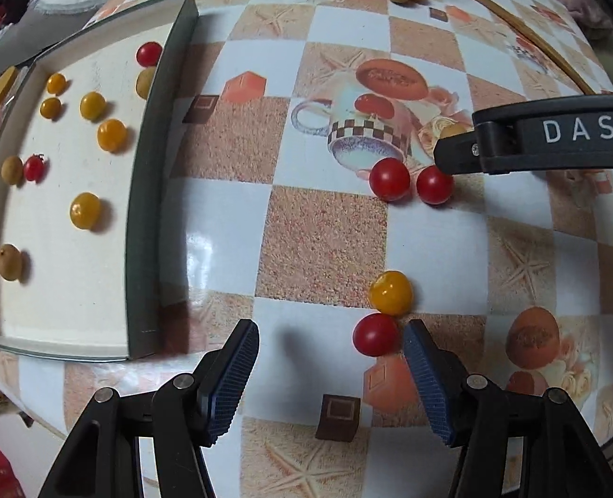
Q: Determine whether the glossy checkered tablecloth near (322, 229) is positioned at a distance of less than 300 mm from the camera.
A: yes
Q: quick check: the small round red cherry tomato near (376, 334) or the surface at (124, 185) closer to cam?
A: small round red cherry tomato near (376, 334)
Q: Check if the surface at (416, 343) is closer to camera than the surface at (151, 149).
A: yes
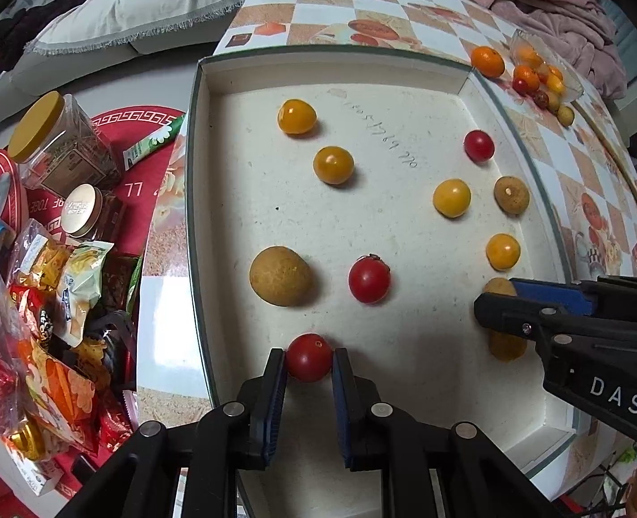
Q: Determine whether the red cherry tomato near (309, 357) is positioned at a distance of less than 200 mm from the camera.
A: yes
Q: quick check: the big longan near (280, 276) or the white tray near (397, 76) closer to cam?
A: big longan
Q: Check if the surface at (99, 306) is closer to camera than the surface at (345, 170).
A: no
